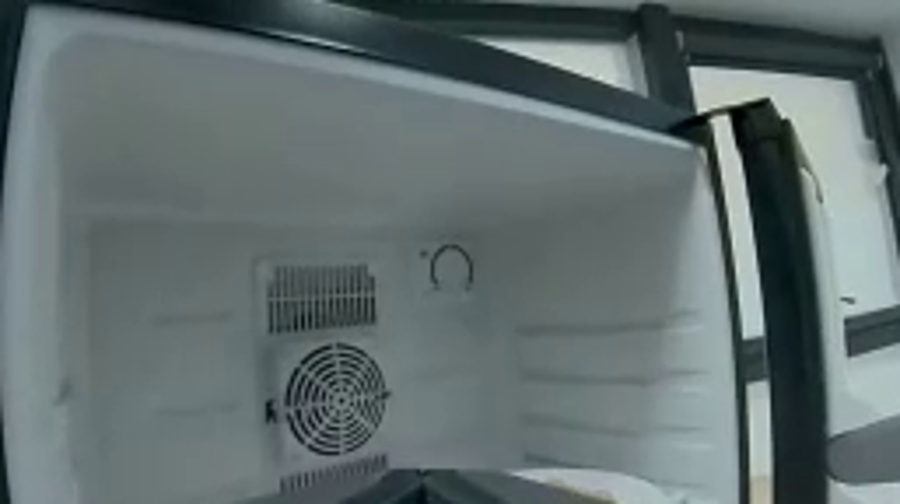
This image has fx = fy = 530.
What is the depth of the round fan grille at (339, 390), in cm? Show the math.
Actual size ≈ 8.3 cm
Edges: (308, 452), (360, 349)
Size in the image = √((360 − 308)² + (452 − 349)²) = 115 px
Distance = focal length × actual size / size in the image = 530 × 8.3 / 115 = 38.3 cm
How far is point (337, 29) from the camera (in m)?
0.180
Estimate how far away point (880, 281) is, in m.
1.257
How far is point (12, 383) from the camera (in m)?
0.110
